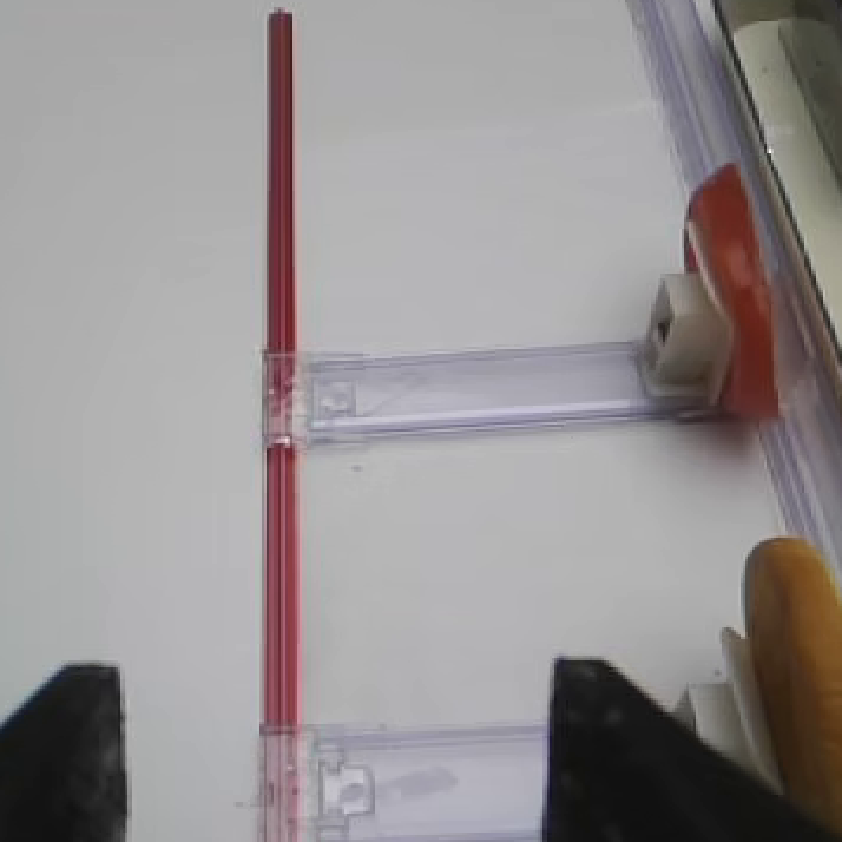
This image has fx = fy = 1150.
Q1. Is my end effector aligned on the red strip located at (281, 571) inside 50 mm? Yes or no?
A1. no

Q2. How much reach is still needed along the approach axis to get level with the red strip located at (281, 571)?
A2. The red strip located at (281, 571): 23.5 cm.

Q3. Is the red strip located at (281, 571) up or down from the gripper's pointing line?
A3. The gripper should go down.

